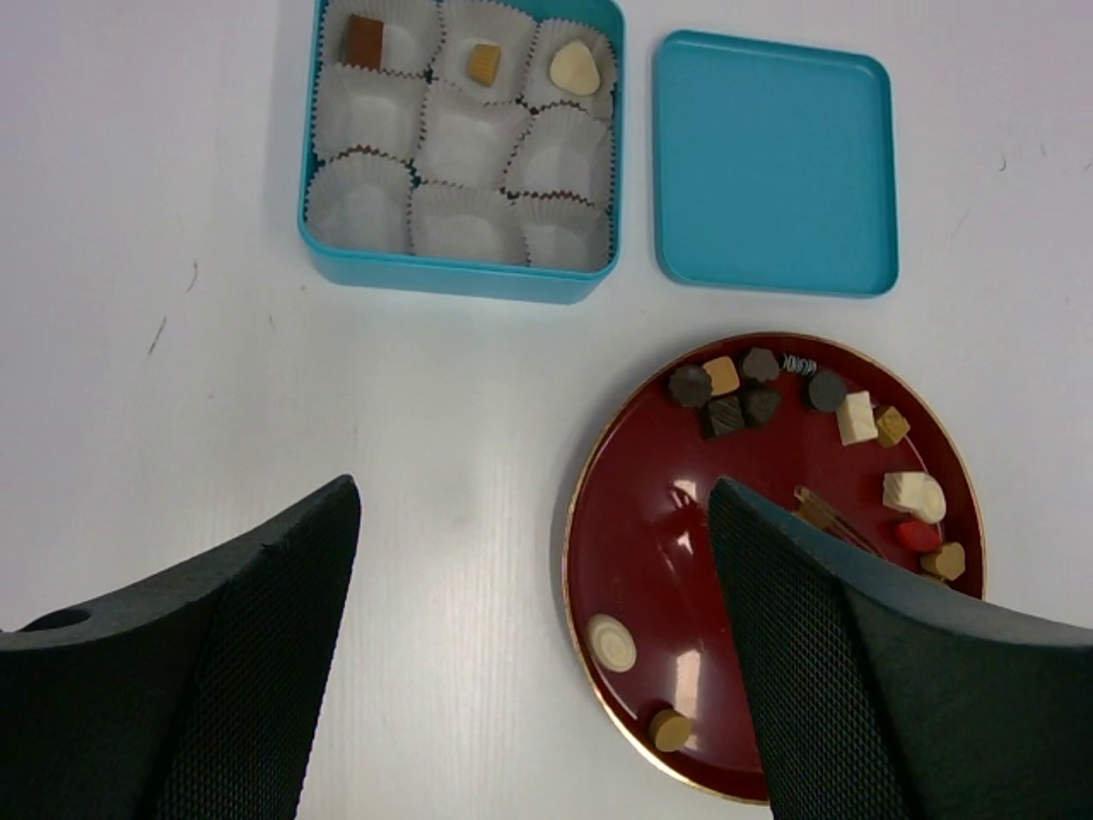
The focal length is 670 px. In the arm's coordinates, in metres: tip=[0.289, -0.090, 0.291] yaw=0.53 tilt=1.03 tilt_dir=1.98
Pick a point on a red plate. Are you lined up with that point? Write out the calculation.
Red plate: at (639, 562)
Where the gripper would land if lowered vertically: (449, 503)
Offset right in the image ≈ 0.122 m
Offset up in the image ≈ -0.039 m
Image right, in the arm's axes = (cos(yaw), sin(yaw)) = (cos(0.53), sin(0.53)) = (0.863, 0.506)
Image up, in the arm's axes = (-sin(yaw), cos(yaw)) = (-0.506, 0.863)
Move = offset right * image right + offset up * image up = 0.122 * (0.863, 0.506) + (-0.039) * (-0.506, 0.863) = (0.125, 0.028) m
Target = tip + move = (0.289, -0.090) + (0.125, 0.028) = (0.414, -0.062) m
Distance to move = sqrt(0.125^2 + 0.028^2) = 0.128 m
Lined up (within 0.02 m)? 0.128 >= 0.02, so no
